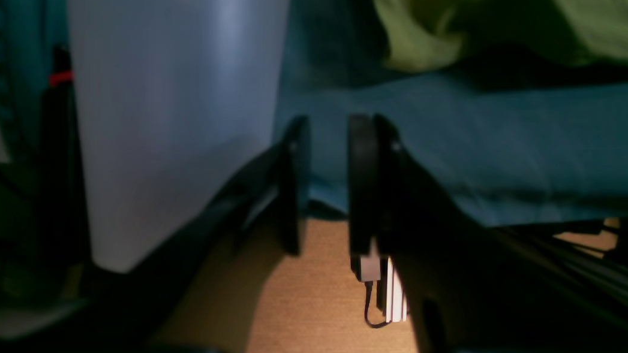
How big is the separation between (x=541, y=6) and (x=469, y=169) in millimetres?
92

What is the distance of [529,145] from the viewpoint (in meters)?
0.18

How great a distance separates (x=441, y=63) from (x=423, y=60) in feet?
0.05

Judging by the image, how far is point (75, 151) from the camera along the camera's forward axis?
161mm

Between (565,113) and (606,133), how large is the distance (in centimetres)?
3.0

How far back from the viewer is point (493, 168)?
186mm

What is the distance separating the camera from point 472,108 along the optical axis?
0.597 ft

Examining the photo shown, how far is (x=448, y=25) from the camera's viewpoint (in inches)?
6.76

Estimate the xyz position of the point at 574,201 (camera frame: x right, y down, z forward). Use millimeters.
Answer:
(165, 16, 193)

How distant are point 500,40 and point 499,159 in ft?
0.22

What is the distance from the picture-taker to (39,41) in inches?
6.65

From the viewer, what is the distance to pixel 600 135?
0.18m

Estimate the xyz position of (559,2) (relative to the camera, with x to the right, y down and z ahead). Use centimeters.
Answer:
(12.5, -8.9, 15.3)

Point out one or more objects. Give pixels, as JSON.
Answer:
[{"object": "translucent white panel", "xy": [177, 99]}]

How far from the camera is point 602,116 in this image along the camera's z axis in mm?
183
